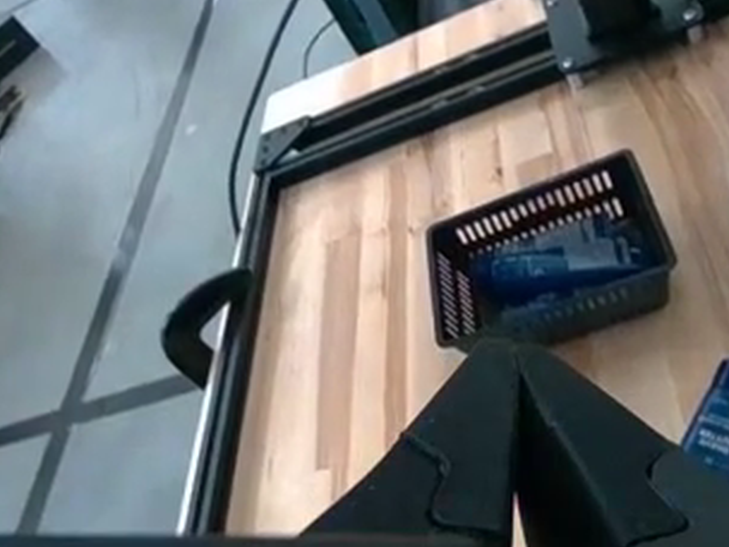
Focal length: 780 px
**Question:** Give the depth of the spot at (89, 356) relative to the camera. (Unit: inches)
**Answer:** About 96.6 in.

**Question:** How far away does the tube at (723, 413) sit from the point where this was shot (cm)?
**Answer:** I'd estimate 40.2 cm.

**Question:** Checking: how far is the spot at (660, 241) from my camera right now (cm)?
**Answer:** The camera is 45.6 cm from the spot at (660, 241).

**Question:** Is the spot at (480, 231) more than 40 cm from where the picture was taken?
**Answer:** yes

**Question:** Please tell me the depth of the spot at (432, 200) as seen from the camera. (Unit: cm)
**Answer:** Depth: 67.8 cm.

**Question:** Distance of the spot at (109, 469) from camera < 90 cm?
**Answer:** no

